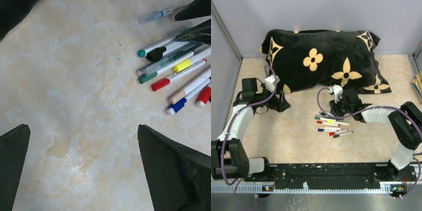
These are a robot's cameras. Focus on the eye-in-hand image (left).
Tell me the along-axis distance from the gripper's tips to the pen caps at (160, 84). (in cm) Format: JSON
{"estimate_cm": 14.6}
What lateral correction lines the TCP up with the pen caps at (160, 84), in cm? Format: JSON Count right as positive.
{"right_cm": 12.7}
